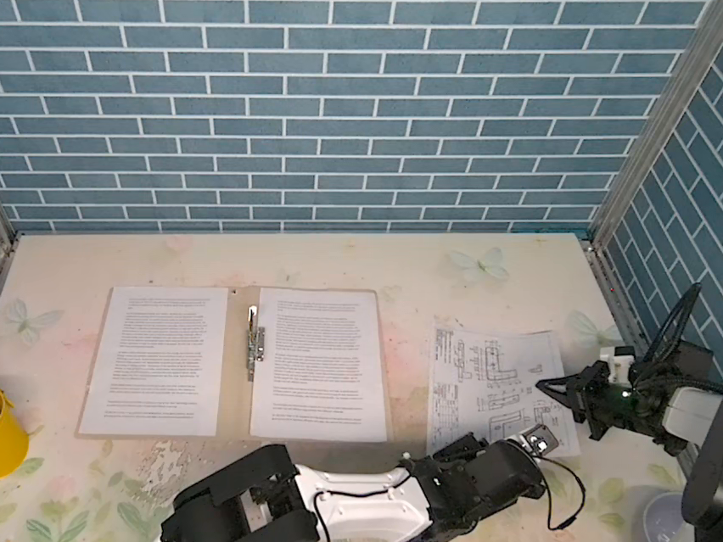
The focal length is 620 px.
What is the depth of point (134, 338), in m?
1.084
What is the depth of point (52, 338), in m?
1.088
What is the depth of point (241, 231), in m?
1.285
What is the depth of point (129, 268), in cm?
119.0
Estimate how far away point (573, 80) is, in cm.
102.8
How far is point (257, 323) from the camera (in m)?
1.076
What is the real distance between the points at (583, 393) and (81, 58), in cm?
90.5
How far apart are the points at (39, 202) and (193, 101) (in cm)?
39.6
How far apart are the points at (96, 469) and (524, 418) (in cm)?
63.7
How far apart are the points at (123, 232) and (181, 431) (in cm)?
48.7
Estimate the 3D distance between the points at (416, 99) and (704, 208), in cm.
48.3
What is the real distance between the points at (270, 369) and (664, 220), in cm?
73.2
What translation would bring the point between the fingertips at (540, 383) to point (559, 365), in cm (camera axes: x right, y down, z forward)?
4.1, -2.6, 2.3
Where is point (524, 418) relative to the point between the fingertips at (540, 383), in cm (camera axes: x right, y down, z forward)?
-4.3, 4.4, -4.5
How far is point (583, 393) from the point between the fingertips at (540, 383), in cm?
10.6
